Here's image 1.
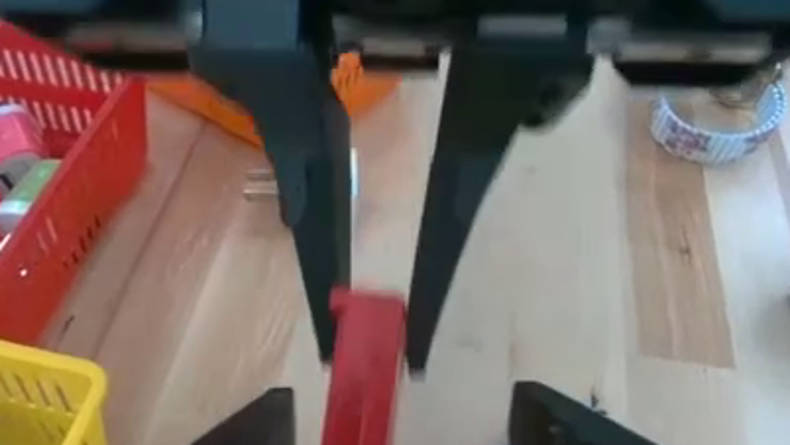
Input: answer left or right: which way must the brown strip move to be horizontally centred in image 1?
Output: left
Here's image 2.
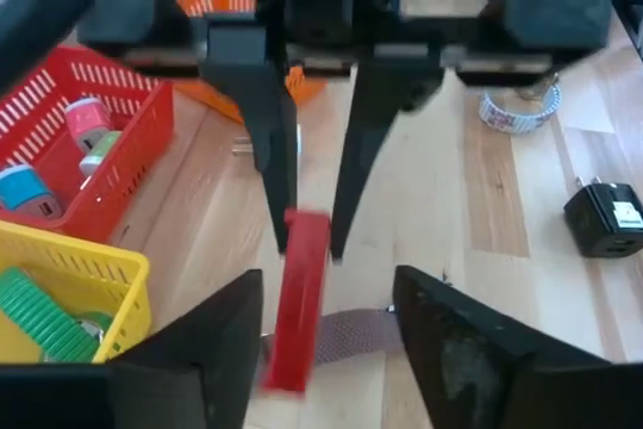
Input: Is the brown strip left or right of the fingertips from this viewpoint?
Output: right
